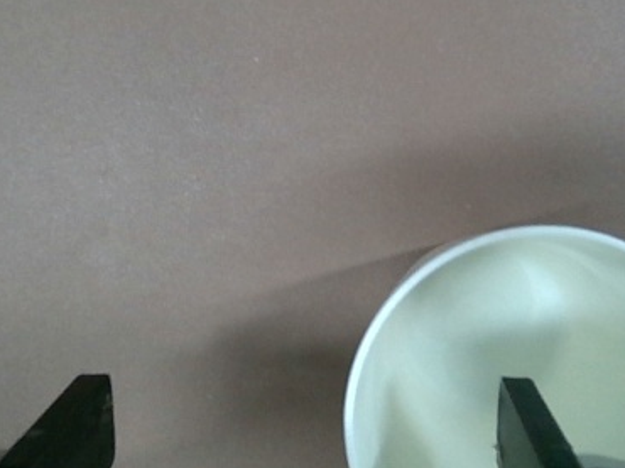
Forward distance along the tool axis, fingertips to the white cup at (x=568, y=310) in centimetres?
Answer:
approx. 3.7 centimetres
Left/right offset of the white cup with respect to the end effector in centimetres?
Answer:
7.8 centimetres right
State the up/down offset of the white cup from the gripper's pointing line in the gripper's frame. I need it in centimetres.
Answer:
1.5 centimetres up
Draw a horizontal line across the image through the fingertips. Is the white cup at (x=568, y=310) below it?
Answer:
no
